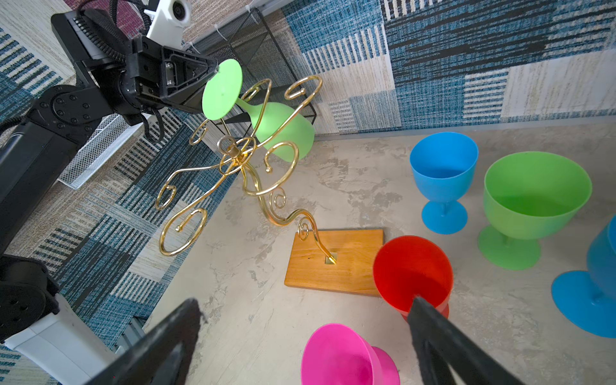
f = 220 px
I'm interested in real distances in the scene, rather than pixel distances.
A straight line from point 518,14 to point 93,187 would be 1010 millimetres long.
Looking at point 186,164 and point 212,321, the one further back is point 186,164.
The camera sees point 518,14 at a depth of 358 millimetres.
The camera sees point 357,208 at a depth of 525 millimetres.
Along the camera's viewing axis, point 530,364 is 277 millimetres out.
